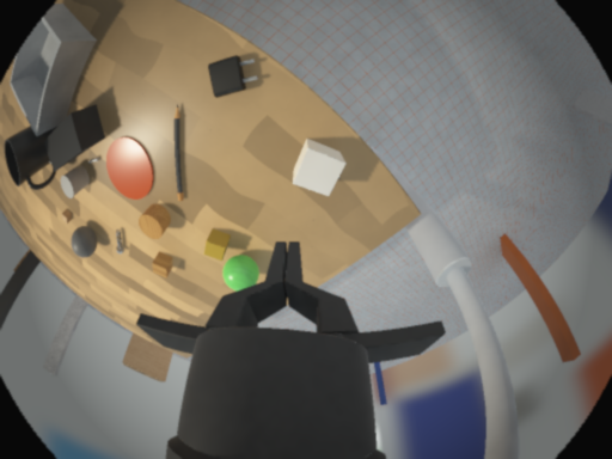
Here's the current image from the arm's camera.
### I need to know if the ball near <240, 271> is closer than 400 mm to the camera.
yes

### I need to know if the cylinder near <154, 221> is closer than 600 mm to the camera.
yes

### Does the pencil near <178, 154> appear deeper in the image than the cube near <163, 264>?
no

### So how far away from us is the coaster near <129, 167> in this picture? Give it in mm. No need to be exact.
216

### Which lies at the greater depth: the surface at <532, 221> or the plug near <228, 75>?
surface at <532, 221>

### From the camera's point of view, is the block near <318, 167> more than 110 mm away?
yes

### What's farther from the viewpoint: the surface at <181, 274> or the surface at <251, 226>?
surface at <181, 274>

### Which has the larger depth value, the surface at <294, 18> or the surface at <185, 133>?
surface at <294, 18>

